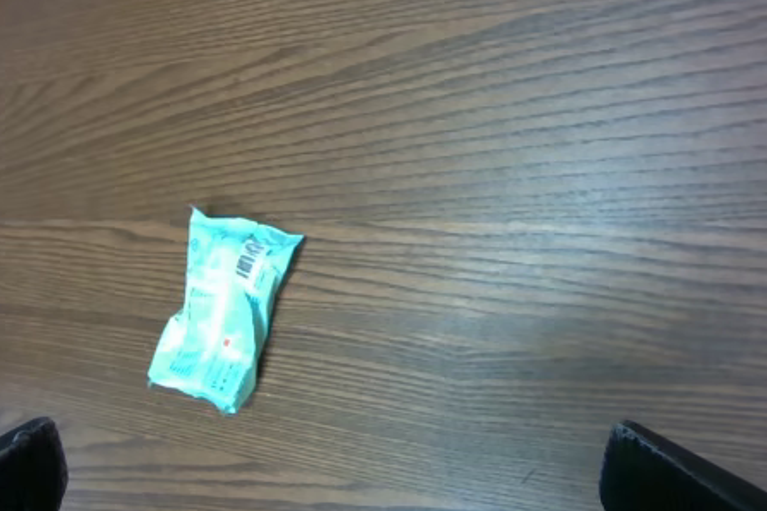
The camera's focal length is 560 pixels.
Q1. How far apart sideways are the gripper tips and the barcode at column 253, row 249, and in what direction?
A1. 5.2 cm to the left

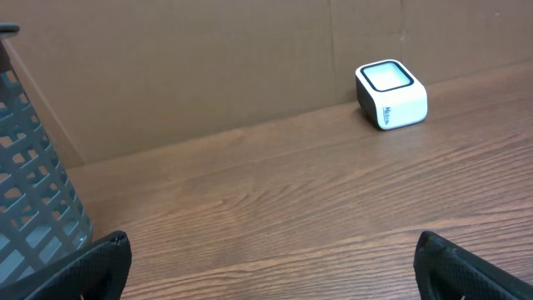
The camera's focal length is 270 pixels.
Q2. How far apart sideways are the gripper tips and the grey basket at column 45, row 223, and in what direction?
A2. 22.6 cm to the left

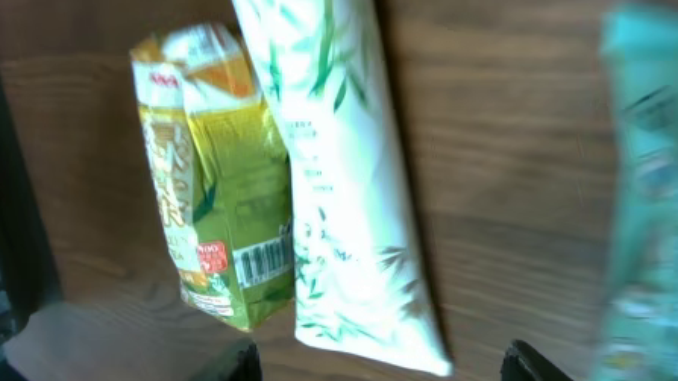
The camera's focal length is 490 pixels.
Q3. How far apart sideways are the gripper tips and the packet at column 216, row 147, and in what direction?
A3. 7.1 cm to the left

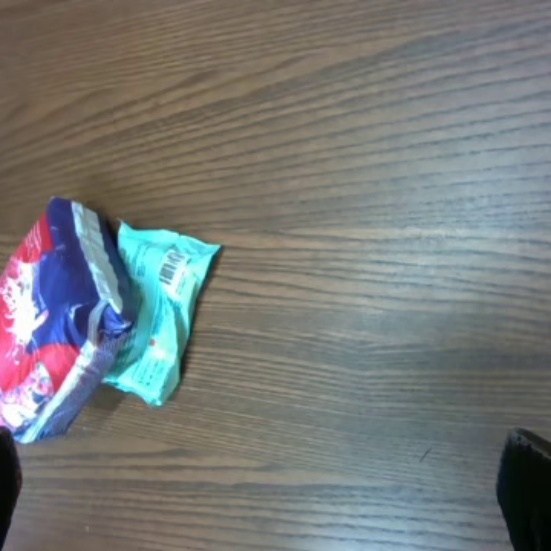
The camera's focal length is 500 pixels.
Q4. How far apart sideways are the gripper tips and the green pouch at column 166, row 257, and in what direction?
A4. 6.7 cm to the left

